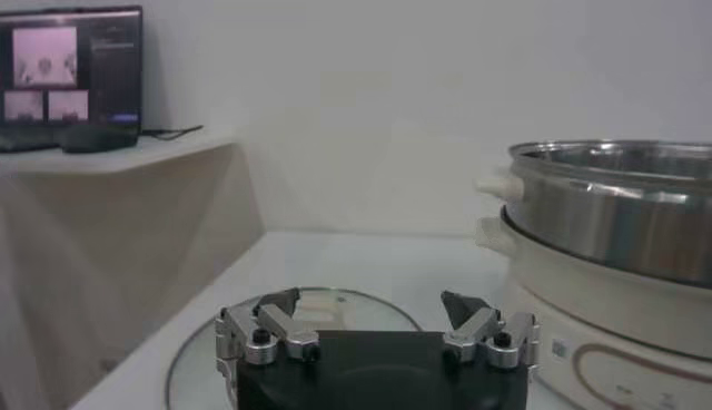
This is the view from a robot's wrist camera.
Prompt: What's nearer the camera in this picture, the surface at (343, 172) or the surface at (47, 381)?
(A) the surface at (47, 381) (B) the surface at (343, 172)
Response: (B)

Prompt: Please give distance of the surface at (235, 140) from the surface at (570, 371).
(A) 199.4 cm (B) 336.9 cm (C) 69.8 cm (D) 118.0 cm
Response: (C)

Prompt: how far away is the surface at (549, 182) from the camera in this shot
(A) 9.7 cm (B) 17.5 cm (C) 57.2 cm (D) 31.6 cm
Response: (D)

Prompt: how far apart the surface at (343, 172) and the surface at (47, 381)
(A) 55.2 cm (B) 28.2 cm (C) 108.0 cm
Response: (C)

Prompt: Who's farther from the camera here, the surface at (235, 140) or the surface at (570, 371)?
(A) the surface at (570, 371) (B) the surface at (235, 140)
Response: (B)

